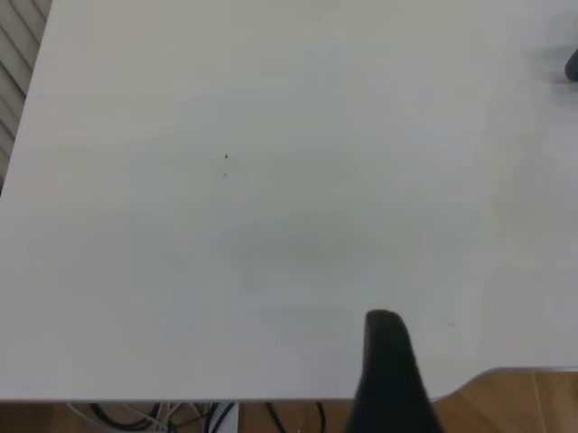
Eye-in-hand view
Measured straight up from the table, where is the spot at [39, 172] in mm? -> ~0 millimetres
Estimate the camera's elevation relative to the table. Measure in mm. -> ~458 millimetres
